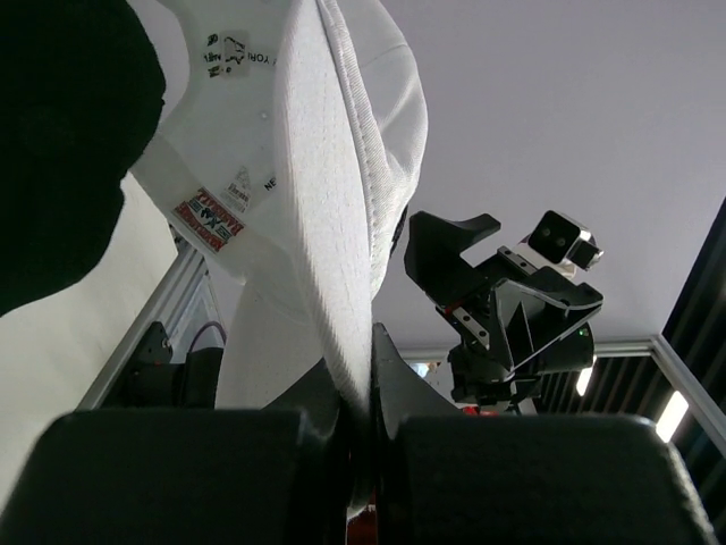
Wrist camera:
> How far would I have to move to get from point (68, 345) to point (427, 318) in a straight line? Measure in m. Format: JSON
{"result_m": 0.624}
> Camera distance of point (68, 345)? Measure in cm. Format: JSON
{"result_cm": 46.8}
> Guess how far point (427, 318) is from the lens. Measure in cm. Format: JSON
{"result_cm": 91.0}
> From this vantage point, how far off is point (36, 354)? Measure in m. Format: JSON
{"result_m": 0.423}
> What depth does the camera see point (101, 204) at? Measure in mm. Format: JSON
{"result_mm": 157}
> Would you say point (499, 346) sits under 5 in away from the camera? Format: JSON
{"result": false}
